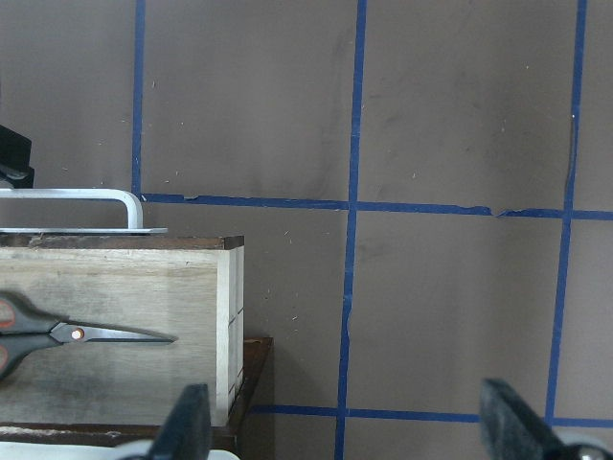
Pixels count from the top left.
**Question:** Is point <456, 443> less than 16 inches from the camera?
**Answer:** no

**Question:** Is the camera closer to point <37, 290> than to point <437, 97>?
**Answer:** yes

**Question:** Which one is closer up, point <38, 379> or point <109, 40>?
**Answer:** Point <38, 379> is closest.

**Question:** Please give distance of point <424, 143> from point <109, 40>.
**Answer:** My estimate is 14.3 inches.

